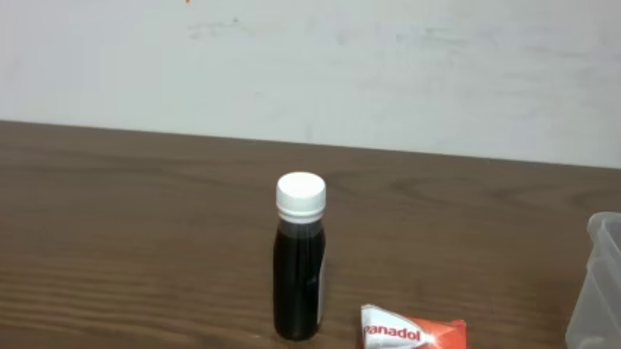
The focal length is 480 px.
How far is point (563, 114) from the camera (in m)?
0.571
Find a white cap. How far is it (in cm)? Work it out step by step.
Position in the image: (301, 186)
Edge pixels: (276, 197), (325, 197)
Apparent size = 325 - 276 = 49 px
Real size ≈ 2.8 cm
Depth = focal length × real size / apparent size = 480 × 2.8 / 49 = 27.4 cm
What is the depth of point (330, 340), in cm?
32.9
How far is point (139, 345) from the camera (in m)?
0.312
